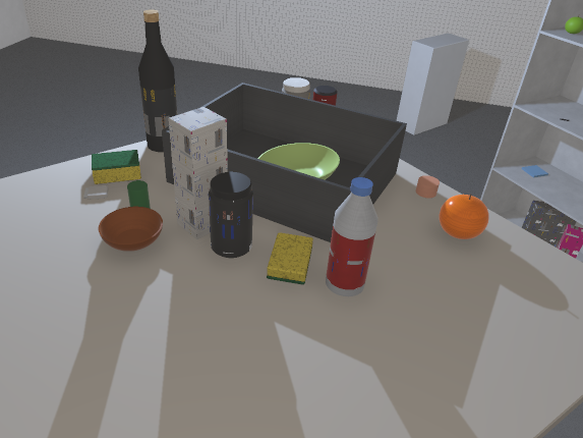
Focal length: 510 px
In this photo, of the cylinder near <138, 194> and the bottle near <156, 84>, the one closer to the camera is the cylinder.
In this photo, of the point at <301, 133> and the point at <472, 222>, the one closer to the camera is the point at <472, 222>.
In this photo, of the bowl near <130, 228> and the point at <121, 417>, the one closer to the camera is the point at <121, 417>.
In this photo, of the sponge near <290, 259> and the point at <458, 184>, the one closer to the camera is the sponge near <290, 259>.
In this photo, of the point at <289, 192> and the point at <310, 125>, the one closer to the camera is the point at <289, 192>.
